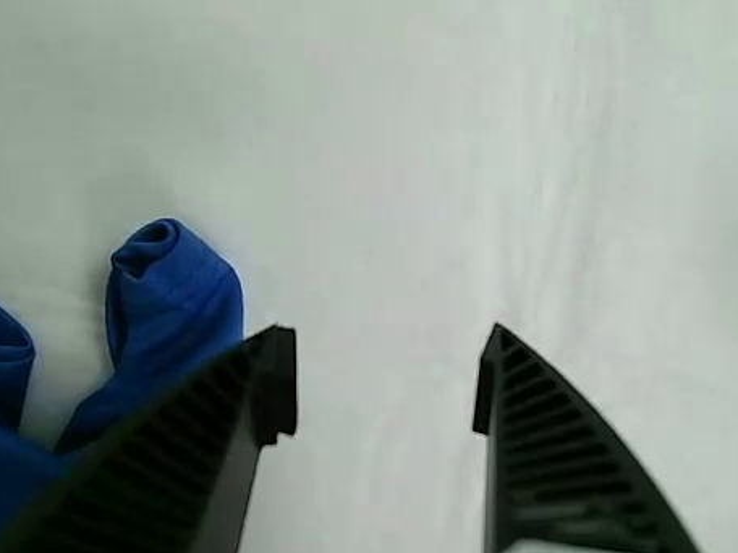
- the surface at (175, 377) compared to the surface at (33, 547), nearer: the surface at (33, 547)
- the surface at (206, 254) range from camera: 20.9 centimeters
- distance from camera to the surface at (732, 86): 21.3 centimeters
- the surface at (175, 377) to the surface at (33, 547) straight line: 13.5 centimeters
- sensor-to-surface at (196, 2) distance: 22.3 centimeters
